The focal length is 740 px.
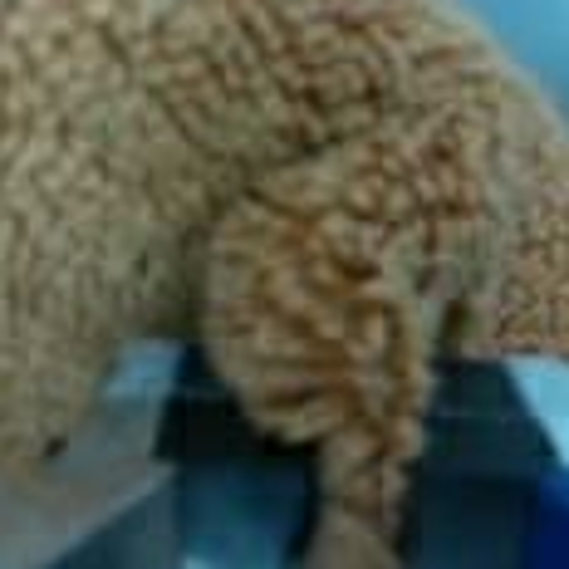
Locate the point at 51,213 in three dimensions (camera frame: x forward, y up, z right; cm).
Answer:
(8.5, 0.8, -2.6)

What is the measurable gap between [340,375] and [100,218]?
3.9 cm

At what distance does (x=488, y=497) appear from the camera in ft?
0.19

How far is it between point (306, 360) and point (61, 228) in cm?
3.9

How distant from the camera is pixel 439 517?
0.06m

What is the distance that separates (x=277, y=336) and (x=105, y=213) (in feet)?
0.11

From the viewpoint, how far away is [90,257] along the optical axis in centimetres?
8.6

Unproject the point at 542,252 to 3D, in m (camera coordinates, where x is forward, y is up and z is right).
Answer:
(0.134, 0.006, 0.047)

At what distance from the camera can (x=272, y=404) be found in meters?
0.06

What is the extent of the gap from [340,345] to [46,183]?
42 millimetres

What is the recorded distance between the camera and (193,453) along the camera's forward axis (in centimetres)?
5.9

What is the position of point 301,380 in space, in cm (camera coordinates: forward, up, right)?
(6.0, -0.8, 0.1)

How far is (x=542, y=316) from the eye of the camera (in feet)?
0.44

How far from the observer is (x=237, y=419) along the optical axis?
0.06 meters

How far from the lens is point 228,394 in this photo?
0.06m

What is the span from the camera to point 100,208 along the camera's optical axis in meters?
0.09
